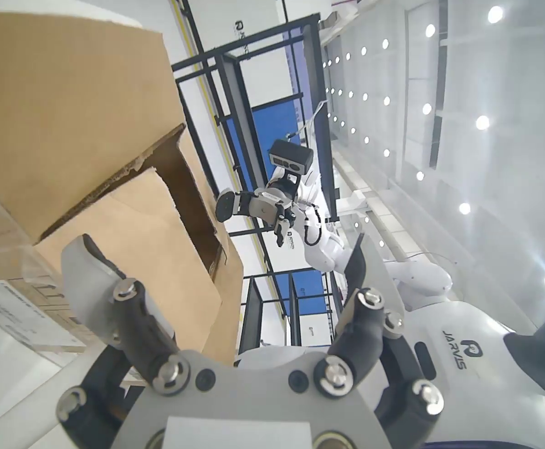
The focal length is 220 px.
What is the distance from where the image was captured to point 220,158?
2.976 meters

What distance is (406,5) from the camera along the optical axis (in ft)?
12.072

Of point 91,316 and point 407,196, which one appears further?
point 407,196

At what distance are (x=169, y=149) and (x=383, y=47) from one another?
5.887 m

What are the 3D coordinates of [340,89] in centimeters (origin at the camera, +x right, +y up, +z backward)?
(170.0, 338.8, -553.9)

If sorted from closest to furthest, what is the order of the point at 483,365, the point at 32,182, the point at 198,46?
the point at 32,182
the point at 483,365
the point at 198,46

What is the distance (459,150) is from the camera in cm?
408.2

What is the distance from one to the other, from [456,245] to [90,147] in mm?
5884

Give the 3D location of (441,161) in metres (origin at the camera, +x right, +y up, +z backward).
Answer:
(3.338, 1.244, -4.432)

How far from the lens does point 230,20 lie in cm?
226.9

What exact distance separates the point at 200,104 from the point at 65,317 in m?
3.053

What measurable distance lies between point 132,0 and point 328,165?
203.4 centimetres

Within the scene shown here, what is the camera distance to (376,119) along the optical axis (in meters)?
5.278

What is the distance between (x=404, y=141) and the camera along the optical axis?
15.938 ft

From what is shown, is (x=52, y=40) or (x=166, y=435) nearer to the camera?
(x=166, y=435)

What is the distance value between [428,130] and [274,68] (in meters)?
3.536

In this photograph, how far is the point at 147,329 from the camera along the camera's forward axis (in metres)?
0.065

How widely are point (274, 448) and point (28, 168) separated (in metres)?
0.181

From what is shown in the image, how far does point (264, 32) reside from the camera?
695 mm

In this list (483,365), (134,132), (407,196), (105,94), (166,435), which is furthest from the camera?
(407,196)

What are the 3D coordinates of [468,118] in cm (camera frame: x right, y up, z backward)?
(334.8, 181.1, -375.1)

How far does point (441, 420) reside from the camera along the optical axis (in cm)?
33.3

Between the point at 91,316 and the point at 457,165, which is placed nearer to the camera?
the point at 91,316
